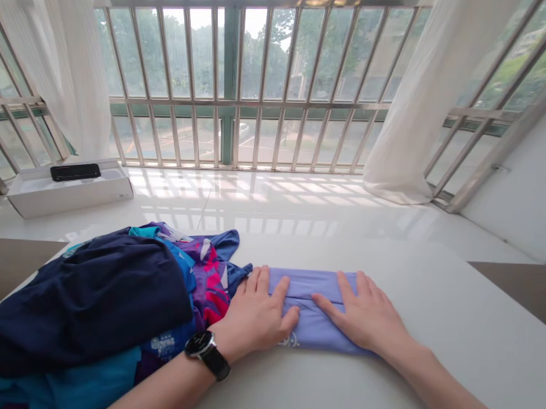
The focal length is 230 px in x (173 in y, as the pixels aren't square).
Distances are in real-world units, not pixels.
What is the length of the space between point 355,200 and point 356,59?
721mm

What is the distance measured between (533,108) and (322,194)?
632 mm

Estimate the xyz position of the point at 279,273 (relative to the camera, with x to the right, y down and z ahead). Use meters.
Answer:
(0.006, 0.174, 0.466)

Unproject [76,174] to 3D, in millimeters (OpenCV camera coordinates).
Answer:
(-792, -155, 780)

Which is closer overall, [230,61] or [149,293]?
[149,293]

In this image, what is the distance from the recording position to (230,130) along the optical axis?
3.528 ft

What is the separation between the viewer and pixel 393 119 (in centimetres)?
93.1

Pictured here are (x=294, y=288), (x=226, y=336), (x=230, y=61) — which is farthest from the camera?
(x=230, y=61)

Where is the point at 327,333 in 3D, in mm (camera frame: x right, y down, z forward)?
(74, 249, 379)

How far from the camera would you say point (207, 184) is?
1.23 metres

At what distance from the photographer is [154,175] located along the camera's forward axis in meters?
1.16

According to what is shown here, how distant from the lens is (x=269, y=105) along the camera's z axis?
95.8 centimetres

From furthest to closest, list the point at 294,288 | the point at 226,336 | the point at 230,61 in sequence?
the point at 230,61 → the point at 294,288 → the point at 226,336

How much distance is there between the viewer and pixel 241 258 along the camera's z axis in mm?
1800

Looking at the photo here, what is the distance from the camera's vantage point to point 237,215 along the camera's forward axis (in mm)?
1484

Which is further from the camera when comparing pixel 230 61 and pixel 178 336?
pixel 230 61

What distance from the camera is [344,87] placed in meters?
0.94

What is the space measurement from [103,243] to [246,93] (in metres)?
0.94

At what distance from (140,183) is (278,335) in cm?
117.3

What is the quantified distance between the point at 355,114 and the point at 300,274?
983mm

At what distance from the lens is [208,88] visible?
0.95 meters

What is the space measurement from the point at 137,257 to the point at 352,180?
3.451 ft

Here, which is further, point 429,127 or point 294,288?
point 429,127
